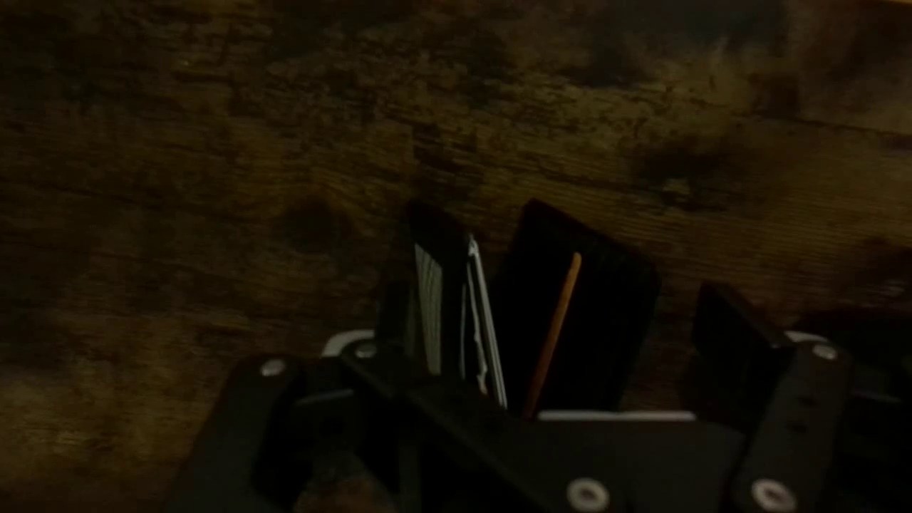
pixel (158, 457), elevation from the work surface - 0.000 m
